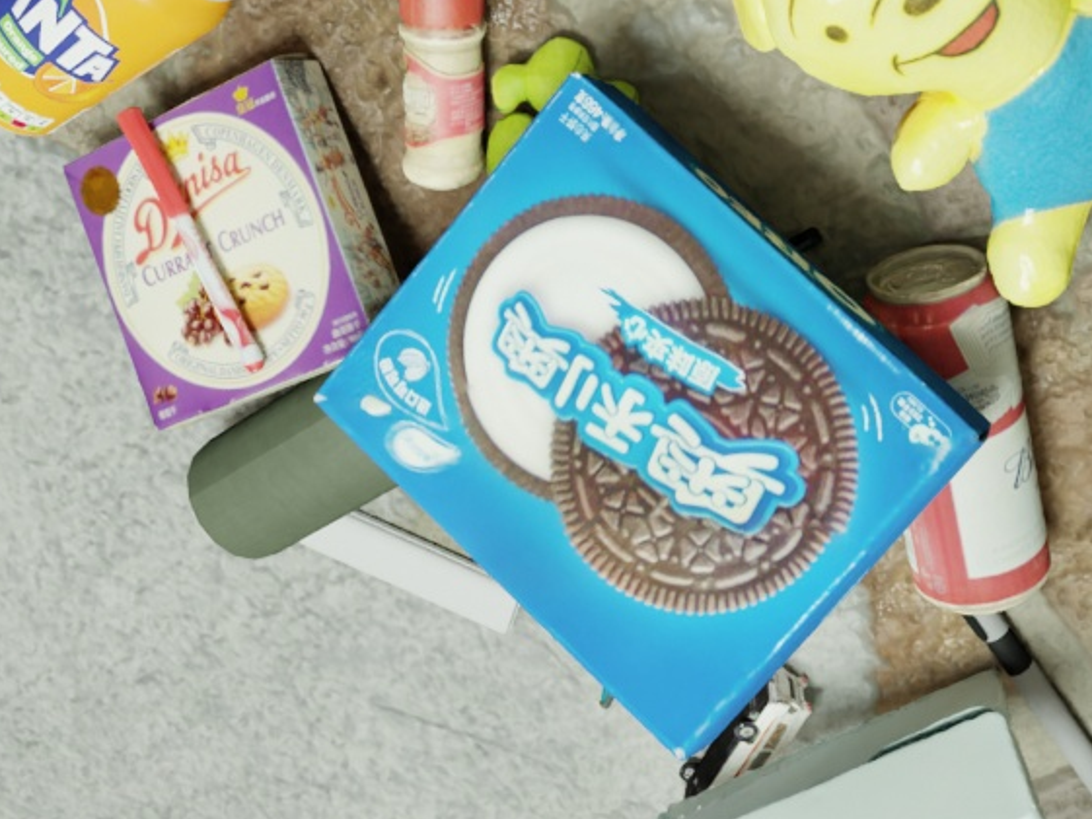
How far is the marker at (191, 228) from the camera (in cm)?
85.7
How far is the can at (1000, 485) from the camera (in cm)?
83.0
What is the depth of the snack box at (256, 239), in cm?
88.1
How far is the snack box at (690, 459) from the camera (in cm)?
78.6
